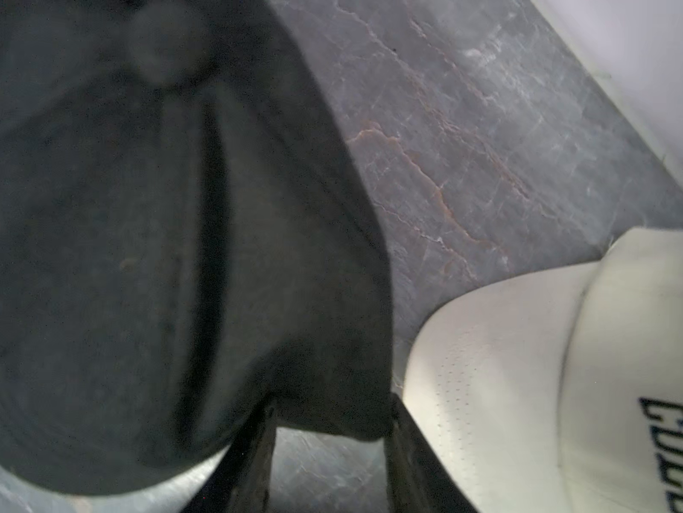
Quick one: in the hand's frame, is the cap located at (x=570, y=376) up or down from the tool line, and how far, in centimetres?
down by 3.5 centimeters

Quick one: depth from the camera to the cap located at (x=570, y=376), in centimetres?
15.0 centimeters

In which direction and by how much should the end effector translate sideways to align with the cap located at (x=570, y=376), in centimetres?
right by 12.7 centimeters

